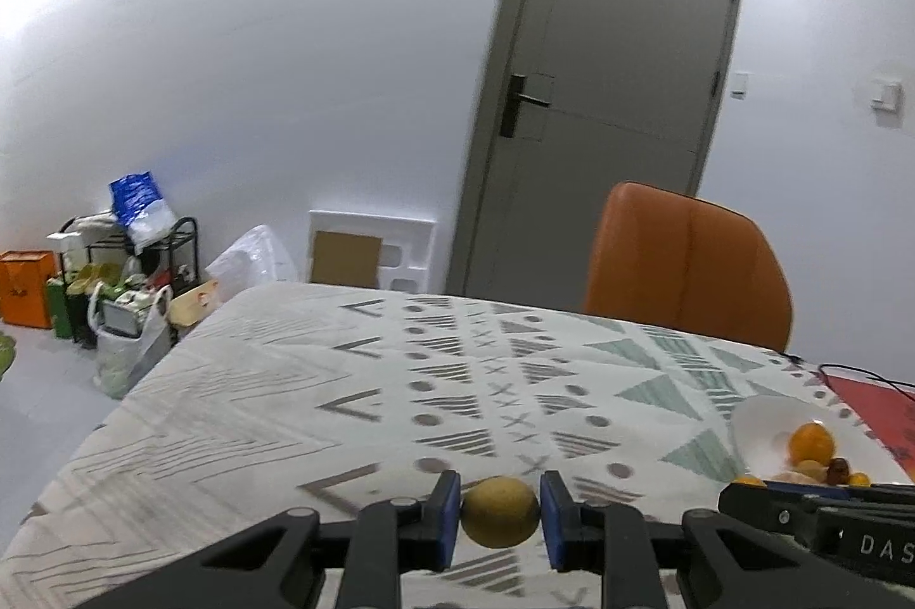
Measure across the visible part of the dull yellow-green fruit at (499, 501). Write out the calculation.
Physical span ≈ 2.2 cm
Edge pixels: (499, 475), (499, 549)
Span in the image = 549 − 475 = 74 px
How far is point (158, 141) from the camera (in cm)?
129.0
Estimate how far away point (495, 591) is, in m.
0.212
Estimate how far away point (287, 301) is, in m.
0.443
